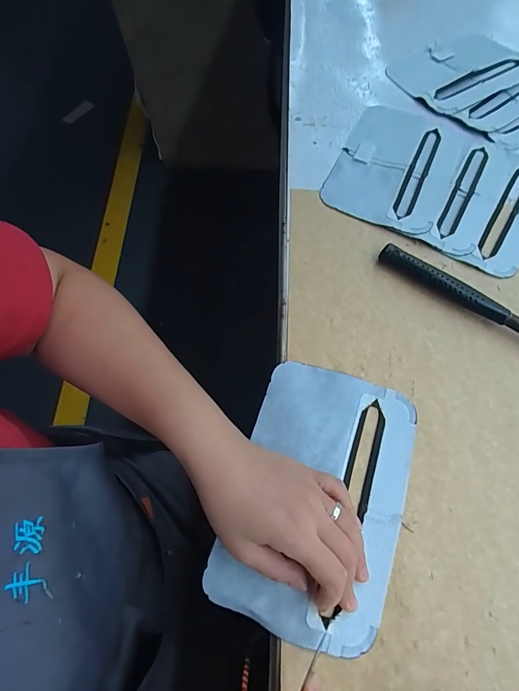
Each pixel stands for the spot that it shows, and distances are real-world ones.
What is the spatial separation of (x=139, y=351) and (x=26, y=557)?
144 mm

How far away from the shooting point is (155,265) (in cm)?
171.9

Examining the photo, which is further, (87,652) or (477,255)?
(477,255)

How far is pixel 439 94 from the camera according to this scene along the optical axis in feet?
1.585

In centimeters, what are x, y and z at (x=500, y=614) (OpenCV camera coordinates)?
(17.2, 19.2, 25.0)

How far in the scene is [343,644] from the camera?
24.3cm

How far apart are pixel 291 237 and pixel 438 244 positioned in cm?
15.6

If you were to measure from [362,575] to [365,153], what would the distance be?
43.5cm

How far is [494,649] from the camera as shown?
0.242 m

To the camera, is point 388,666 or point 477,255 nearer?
point 388,666

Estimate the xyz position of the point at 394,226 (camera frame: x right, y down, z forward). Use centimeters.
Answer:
(14.6, -12.8, 39.6)

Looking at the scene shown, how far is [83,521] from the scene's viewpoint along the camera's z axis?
0.237 metres

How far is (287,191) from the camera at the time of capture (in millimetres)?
415

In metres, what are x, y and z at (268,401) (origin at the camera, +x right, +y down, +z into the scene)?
(0.008, 0.049, 0.320)

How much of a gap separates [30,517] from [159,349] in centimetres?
14.1

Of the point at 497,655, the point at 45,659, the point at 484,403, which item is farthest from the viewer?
the point at 484,403

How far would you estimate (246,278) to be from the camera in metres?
1.614

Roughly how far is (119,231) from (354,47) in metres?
1.023

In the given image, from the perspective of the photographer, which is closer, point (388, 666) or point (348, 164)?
point (388, 666)

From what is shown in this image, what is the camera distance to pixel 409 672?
9.36 inches

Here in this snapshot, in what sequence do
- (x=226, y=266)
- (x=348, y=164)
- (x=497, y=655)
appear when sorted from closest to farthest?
1. (x=497, y=655)
2. (x=348, y=164)
3. (x=226, y=266)

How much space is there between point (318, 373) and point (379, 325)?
0.261 ft

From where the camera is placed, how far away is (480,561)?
0.265 meters
